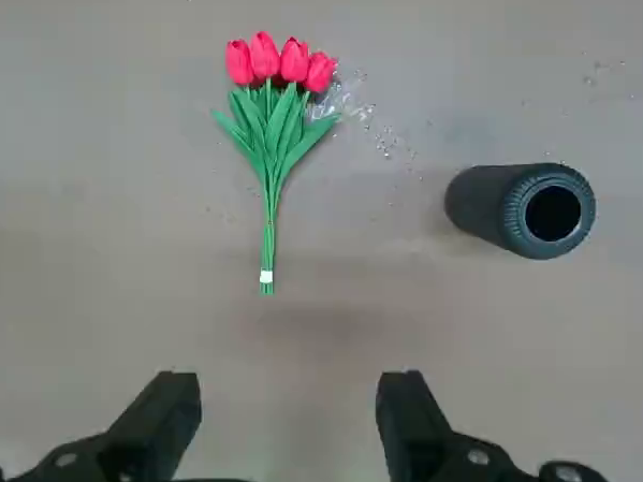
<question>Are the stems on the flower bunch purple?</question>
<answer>No, they're green.</answer>
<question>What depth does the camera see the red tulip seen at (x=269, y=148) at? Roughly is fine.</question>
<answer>Around 0.55 metres.</answer>
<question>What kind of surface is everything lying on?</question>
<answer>A plain, smooth greyish surface.</answer>
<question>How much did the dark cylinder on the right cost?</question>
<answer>Can't tell its price from the photo.</answer>
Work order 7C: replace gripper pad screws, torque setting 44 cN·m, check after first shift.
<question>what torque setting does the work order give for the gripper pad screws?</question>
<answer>The work order gives 44 cN·m.</answer>
